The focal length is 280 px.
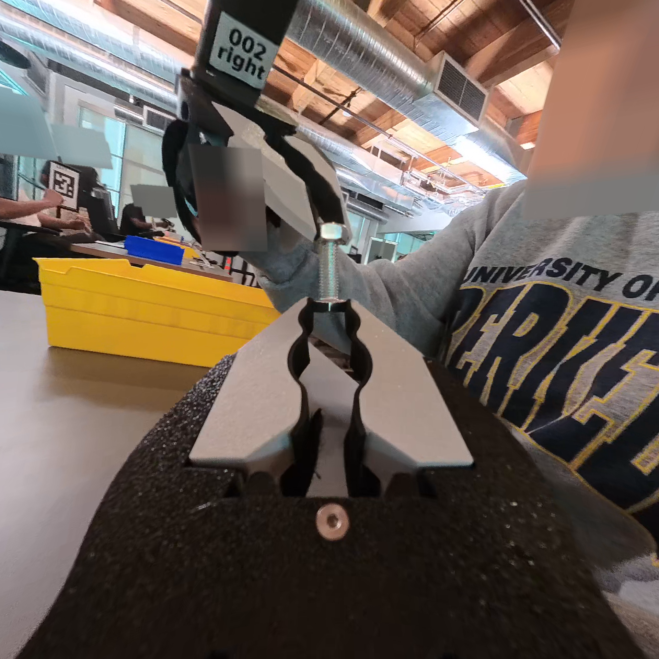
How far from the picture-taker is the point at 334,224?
0.129m

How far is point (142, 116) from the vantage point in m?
4.842

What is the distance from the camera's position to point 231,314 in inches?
14.43

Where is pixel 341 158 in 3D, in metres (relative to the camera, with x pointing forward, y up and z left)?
(4.693, 2.910, -0.207)

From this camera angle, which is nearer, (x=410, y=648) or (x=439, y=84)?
(x=410, y=648)

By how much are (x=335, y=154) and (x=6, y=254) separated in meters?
4.483

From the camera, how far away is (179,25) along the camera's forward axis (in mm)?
3427

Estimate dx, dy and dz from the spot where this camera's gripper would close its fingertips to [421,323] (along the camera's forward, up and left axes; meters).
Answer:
(0.231, -0.009, -0.127)

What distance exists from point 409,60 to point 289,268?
328.0 centimetres

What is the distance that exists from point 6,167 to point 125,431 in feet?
5.956

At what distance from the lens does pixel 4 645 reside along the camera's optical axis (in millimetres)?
103

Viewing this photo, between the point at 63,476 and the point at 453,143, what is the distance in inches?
161.16

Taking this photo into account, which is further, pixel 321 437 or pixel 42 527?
pixel 321 437

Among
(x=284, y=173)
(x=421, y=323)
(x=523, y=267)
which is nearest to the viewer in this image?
(x=284, y=173)

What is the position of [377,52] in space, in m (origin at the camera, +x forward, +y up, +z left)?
(2.365, 2.368, -0.412)

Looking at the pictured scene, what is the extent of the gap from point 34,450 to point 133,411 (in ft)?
0.227

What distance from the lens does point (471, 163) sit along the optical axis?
4.558m

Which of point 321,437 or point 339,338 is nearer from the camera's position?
point 321,437

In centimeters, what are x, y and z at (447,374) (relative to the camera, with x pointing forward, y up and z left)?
(8.6, -1.4, -3.7)

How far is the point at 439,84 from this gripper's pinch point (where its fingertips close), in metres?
3.446

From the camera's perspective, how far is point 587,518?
218mm

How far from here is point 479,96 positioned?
9.122ft

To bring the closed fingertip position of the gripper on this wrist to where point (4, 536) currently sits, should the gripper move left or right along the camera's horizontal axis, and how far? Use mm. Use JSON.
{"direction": "left", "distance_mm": 160}

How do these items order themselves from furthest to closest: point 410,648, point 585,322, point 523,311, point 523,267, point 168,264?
point 168,264 > point 523,267 > point 523,311 > point 585,322 > point 410,648

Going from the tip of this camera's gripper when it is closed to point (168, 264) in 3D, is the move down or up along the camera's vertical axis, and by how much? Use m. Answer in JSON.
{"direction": "up", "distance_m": 0.337}

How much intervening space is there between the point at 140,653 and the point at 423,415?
6.5 cm

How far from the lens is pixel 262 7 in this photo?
16.6 centimetres
